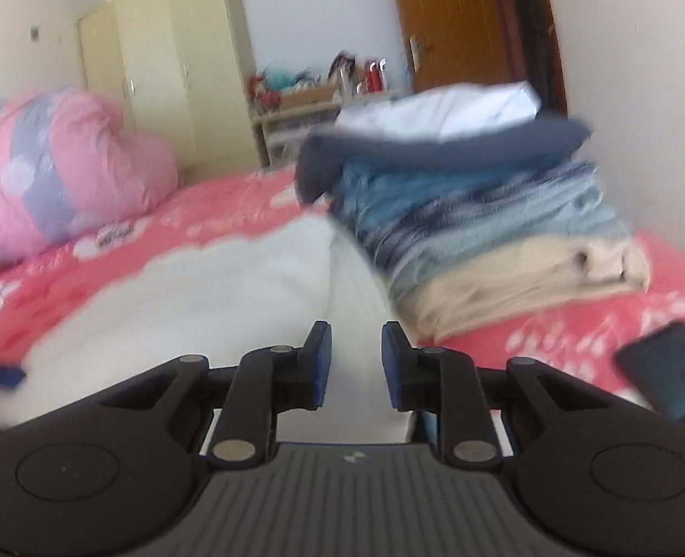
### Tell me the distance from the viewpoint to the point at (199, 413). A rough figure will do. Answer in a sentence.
Seen from the camera, the point at (199, 413) lies at a depth of 3 inches.

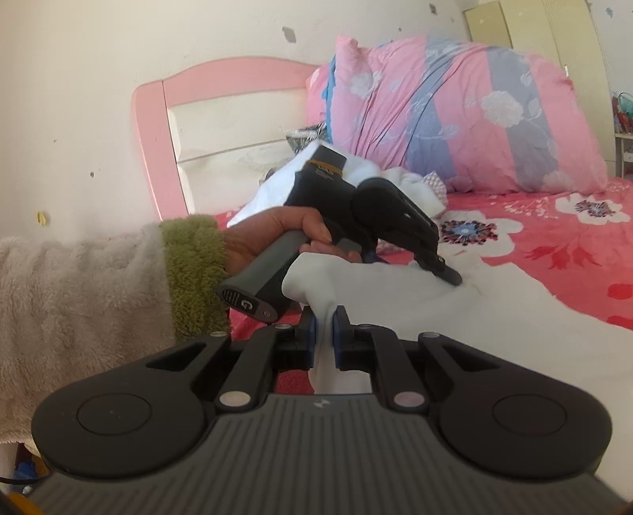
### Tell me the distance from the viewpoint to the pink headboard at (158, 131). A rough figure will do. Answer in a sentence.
Seen from the camera, the pink headboard at (158, 131) lies at a depth of 31 inches.

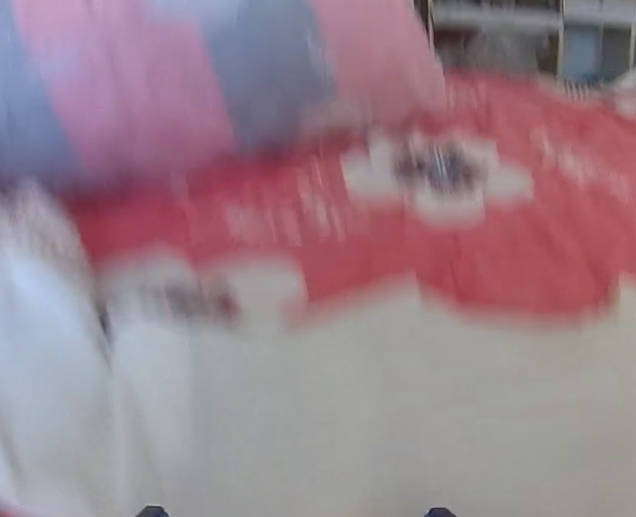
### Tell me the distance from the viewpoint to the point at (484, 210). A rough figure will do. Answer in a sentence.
Seen from the camera, the point at (484, 210) lies at a depth of 25 inches.

